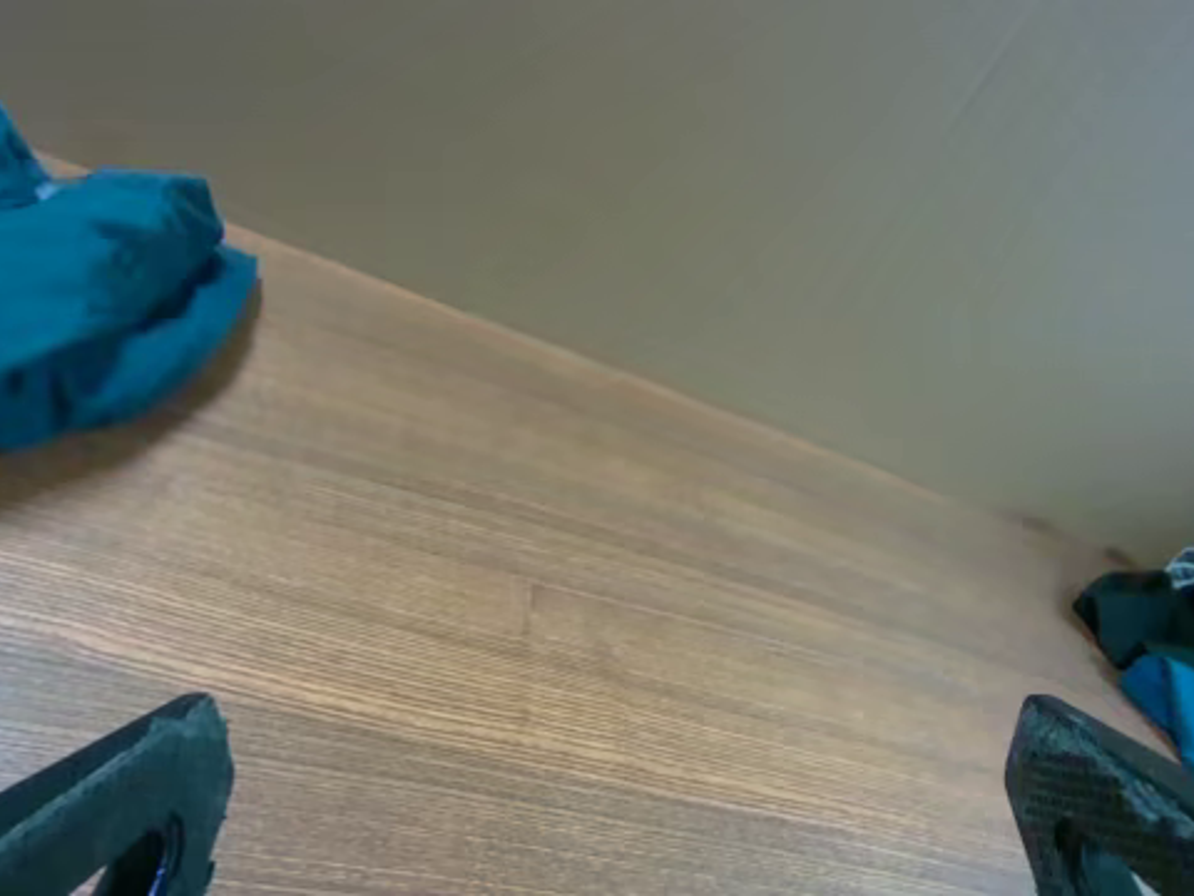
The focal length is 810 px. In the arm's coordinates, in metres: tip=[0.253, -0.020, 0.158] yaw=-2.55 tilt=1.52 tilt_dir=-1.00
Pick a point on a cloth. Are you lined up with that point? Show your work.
Cloth: pixel (31, 312)
Spot straight below the gripper: below the picture
Error right in the picture: about -0.186 m
Error up in the picture: about 0.213 m
Picture right, in the arm's axes = (cos(yaw), sin(yaw)) = (cos(-2.55), sin(-2.55)) = (-0.830, -0.558)
Picture up, in the arm's axes = (-sin(yaw), cos(yaw)) = (0.558, -0.830)
Move = error right * picture right + error up * picture up = -0.186 * (-0.830, -0.558) + 0.213 * (0.558, -0.830) = (0.273, -0.073) m
New position = tip + move = (0.253, -0.020) + (0.273, -0.073) = (0.526, -0.093) m
Distance to move = sqrt(0.273^2 + (-0.073)^2) = 0.283 m
Lined up (within 0.02 m)? 0.283 >= 0.02, so no
